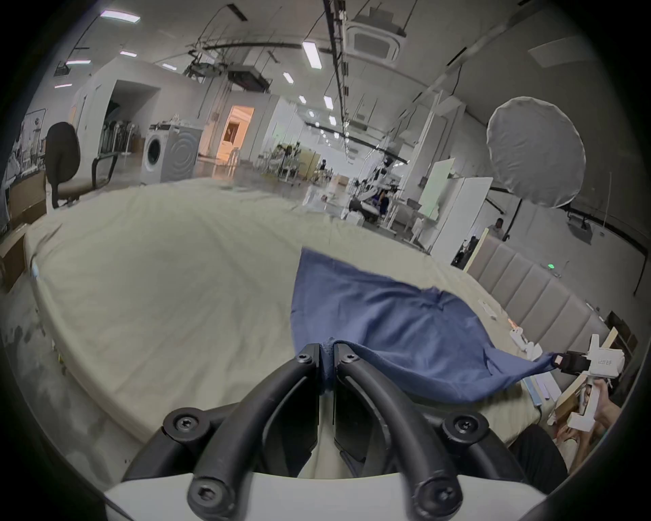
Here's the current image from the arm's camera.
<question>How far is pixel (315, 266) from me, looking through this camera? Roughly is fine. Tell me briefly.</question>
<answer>The distance between the lens and pixel (315, 266) is 0.46 m.</answer>
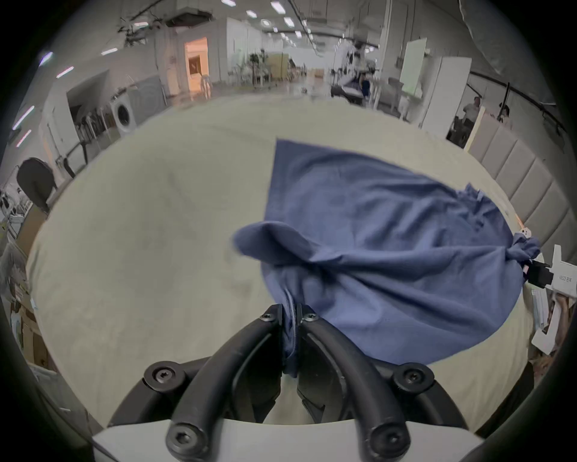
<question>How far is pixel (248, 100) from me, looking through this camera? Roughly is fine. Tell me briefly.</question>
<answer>The distance between the lens and pixel (248, 100) is 0.59 m.</answer>
